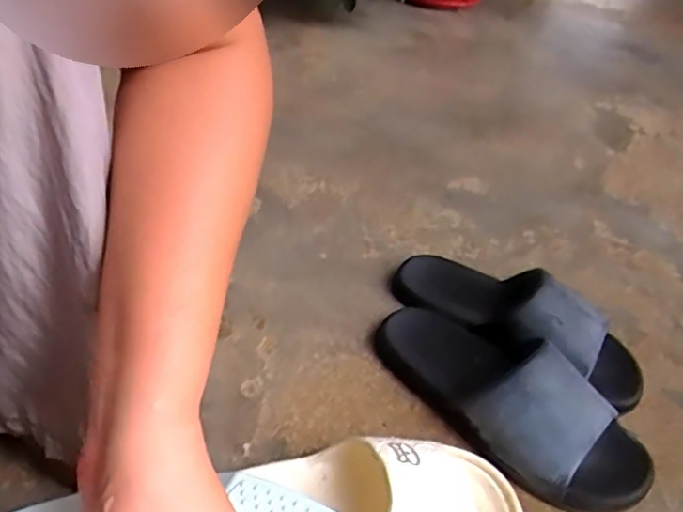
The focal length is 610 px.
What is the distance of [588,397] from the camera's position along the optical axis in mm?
529

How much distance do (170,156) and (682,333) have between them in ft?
2.011

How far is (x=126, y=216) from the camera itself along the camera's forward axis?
0.317m

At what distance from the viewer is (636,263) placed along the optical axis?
2.559 ft

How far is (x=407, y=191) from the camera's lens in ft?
2.809

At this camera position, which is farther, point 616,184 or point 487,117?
point 487,117

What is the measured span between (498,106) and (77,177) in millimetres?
979

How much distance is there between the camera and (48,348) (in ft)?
1.269

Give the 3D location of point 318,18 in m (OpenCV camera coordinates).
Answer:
(-0.048, -0.508, 1.290)

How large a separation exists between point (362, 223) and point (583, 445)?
38.4 cm

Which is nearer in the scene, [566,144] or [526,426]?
[526,426]

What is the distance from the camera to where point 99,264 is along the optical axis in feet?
1.038

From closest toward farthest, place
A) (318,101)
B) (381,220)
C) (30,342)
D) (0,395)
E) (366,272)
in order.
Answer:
1. (30,342)
2. (0,395)
3. (366,272)
4. (381,220)
5. (318,101)

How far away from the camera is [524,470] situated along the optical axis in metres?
0.510

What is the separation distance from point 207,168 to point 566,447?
36.9 cm

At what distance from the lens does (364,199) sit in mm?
823

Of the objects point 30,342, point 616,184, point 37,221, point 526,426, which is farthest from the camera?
point 616,184

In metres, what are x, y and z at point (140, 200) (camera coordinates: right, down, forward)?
(-0.105, -0.029, 0.316)

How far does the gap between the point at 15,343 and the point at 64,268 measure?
0.085 metres

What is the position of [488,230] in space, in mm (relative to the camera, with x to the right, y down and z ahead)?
(192, -33, 801)

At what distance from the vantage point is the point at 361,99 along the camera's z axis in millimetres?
1098

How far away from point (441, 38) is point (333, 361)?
946 millimetres

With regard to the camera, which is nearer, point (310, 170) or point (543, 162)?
point (310, 170)
